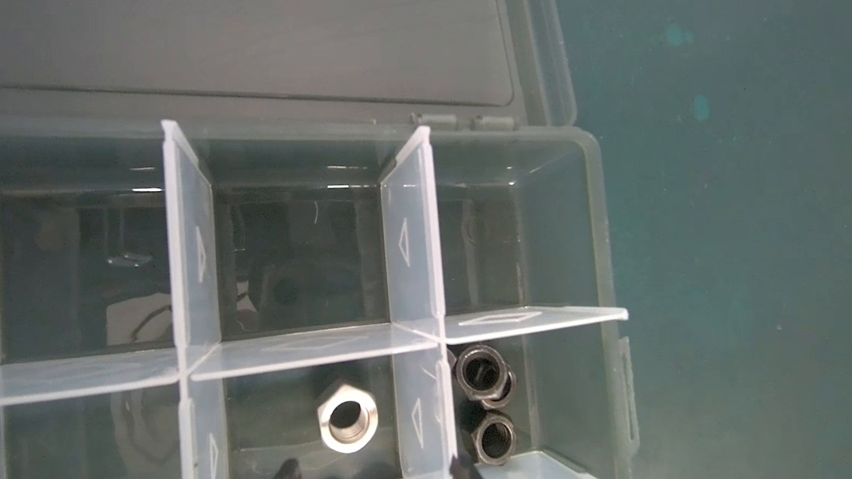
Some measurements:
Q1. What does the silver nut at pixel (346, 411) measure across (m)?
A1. 0.025 m

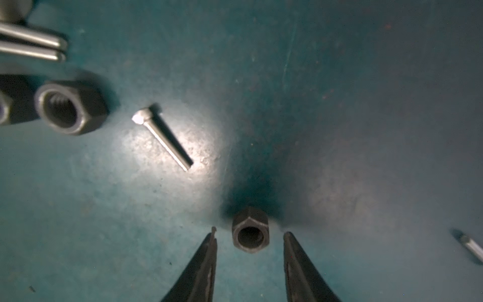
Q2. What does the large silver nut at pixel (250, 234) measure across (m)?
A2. 0.020 m

